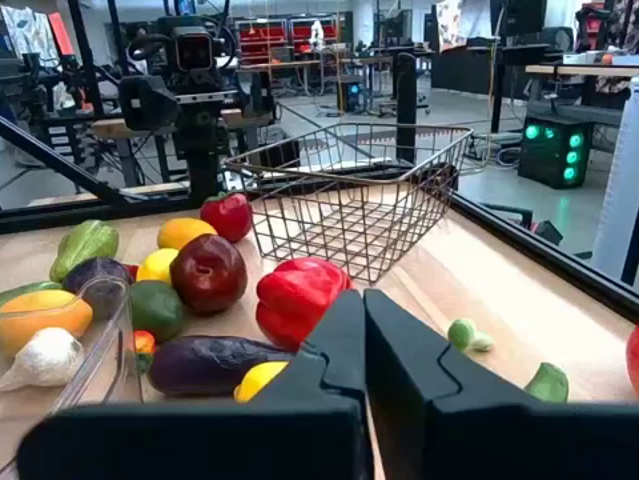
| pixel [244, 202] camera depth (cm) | 58.7 |
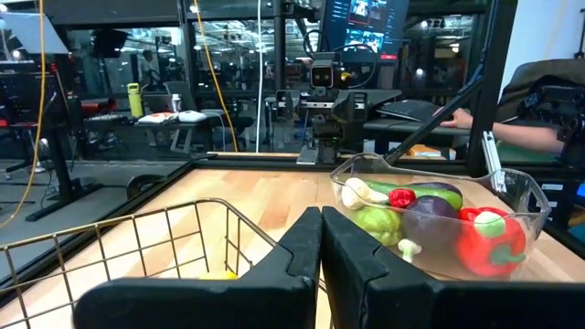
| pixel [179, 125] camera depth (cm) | 211.1 |
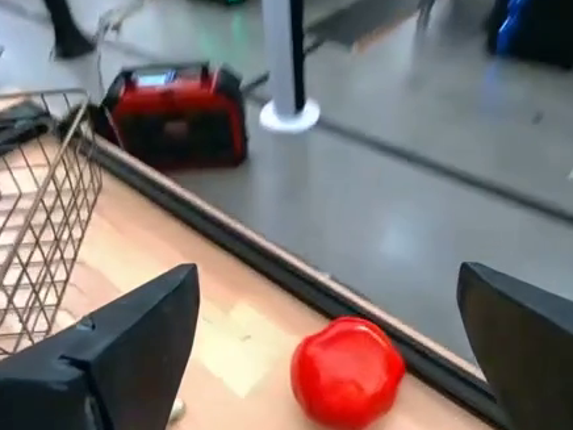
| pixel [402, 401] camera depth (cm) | 33.4 |
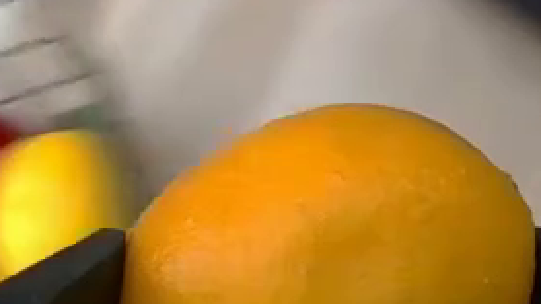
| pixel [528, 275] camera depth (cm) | 9.5 |
